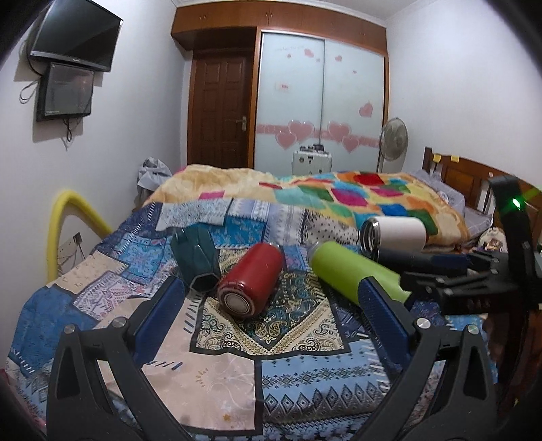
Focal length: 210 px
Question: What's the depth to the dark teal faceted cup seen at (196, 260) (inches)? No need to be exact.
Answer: 11 inches

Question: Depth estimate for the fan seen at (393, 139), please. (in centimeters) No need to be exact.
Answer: 158 centimeters

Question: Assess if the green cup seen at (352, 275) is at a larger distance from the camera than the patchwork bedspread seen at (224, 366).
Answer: Yes

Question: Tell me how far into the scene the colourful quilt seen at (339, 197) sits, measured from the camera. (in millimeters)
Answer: 838 millimeters

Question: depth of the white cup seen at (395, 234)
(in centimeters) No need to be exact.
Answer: 34 centimeters

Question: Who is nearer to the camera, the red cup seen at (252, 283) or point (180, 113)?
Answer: The red cup seen at (252, 283)

